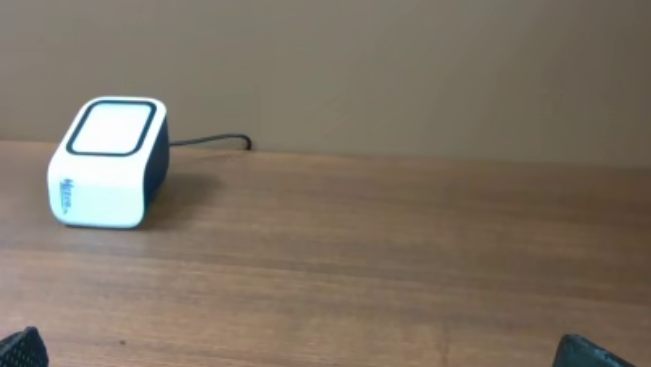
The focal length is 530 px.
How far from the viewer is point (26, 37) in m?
0.589

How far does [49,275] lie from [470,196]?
400 mm

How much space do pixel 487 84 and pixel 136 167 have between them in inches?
15.04

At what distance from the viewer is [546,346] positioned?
0.361 metres

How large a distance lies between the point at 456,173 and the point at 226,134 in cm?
27.4

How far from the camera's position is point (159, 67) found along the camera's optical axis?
0.598 m

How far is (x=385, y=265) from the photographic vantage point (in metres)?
0.436

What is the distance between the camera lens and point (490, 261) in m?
0.448

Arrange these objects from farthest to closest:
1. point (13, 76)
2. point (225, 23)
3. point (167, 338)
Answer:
point (13, 76)
point (225, 23)
point (167, 338)

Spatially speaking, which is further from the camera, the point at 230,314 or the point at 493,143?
the point at 493,143

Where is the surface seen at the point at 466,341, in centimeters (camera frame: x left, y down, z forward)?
(-9.5, 10.7, 36.3)

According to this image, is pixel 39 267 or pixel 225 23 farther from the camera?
pixel 225 23

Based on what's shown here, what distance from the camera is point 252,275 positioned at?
0.419 m

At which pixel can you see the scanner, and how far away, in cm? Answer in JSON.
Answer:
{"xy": [112, 164], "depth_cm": 45.8}

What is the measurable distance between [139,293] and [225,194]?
0.163 metres

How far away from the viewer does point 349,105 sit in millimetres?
607

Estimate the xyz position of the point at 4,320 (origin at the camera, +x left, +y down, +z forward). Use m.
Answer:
(0.228, 0.098, 0.361)

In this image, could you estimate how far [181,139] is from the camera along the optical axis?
2.100 feet
